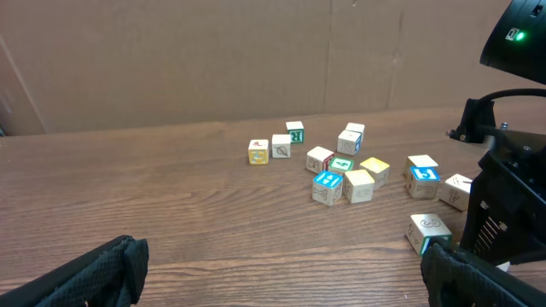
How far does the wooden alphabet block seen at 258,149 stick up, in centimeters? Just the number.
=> 3.1
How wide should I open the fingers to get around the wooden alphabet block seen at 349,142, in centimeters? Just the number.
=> 3.6
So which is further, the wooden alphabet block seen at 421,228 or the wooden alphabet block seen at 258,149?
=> wooden alphabet block seen at 258,149
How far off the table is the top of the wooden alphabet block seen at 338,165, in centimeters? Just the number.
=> 3.1
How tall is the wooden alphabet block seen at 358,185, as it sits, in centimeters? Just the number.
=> 3.1
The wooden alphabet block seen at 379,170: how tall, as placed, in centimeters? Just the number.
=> 3.1
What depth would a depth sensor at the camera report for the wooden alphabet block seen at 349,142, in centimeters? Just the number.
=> 46.1
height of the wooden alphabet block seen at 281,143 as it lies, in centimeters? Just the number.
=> 3.1
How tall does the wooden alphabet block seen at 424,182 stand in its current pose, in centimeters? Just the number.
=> 3.0
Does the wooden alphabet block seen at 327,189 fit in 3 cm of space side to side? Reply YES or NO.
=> NO
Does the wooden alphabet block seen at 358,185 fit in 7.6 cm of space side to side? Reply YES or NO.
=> YES
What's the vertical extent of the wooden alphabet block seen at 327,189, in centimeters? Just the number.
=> 3.2
